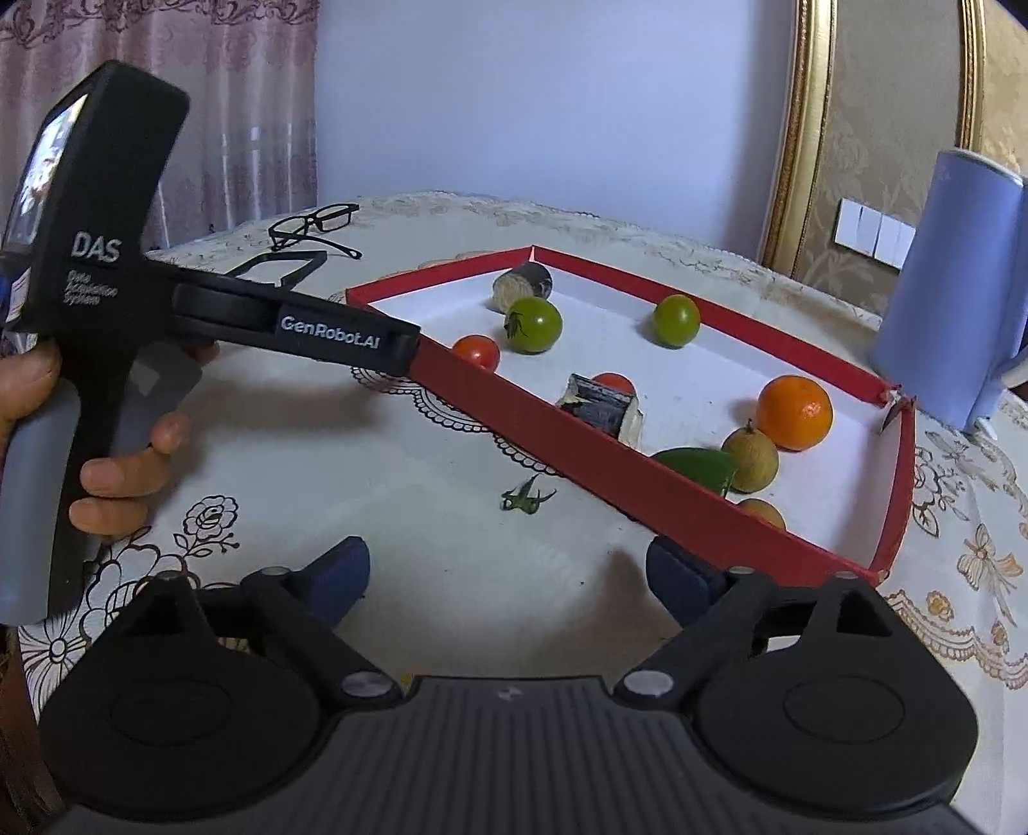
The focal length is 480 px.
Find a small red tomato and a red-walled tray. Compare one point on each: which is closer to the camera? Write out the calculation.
Small red tomato: pixel (476, 343), depth ≈ 25.0 cm
Red-walled tray: pixel (604, 306), depth ≈ 36.2 cm
Comparison: 25.0 < 36.2
Closer: small red tomato
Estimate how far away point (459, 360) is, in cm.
21.8
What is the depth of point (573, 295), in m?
0.378
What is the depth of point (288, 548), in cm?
16.1
